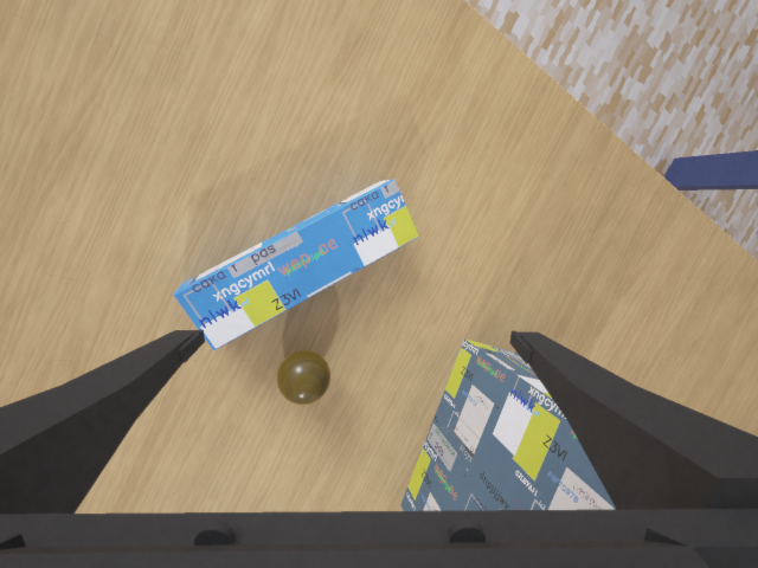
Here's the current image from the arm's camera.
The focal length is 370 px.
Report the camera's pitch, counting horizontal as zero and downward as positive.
about 68 degrees

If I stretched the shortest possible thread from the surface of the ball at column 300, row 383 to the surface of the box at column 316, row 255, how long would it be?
about 4 cm

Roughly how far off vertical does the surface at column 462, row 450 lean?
about 0 degrees

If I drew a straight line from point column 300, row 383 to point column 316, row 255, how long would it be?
about 10 cm

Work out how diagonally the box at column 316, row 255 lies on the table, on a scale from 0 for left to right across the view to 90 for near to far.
about 26 degrees

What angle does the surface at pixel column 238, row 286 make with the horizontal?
about 0 degrees

